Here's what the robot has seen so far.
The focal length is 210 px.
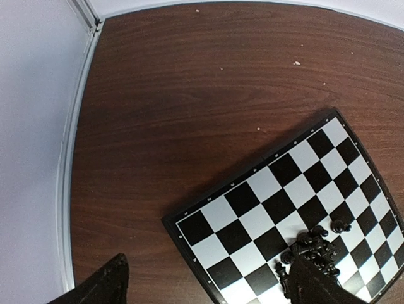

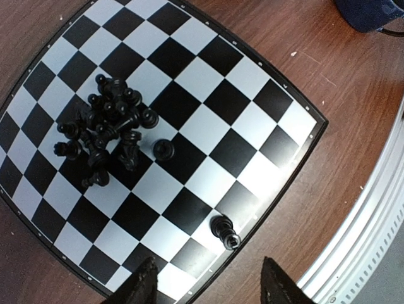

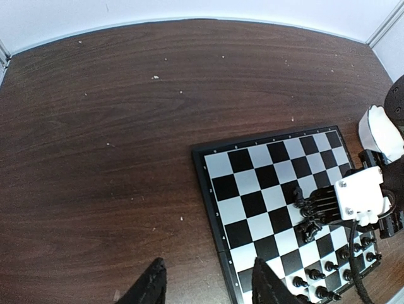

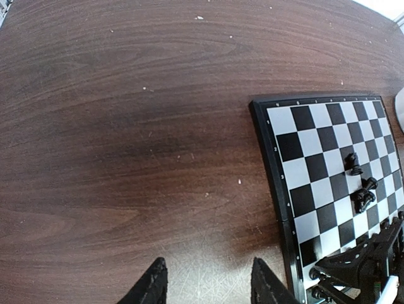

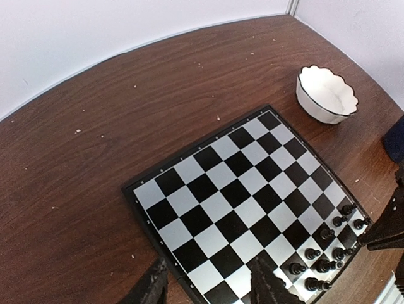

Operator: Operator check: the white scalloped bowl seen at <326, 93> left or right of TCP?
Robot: right
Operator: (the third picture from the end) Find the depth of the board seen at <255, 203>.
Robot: approx. 27.8 cm
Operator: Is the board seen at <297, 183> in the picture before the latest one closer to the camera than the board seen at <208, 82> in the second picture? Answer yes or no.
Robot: no
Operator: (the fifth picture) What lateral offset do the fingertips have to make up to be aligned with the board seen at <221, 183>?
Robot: 1.5 cm to the right
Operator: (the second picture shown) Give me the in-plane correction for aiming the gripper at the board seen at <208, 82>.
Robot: 0.2 cm to the left / 7.3 cm up
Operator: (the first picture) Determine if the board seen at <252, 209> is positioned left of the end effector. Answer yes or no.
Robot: no
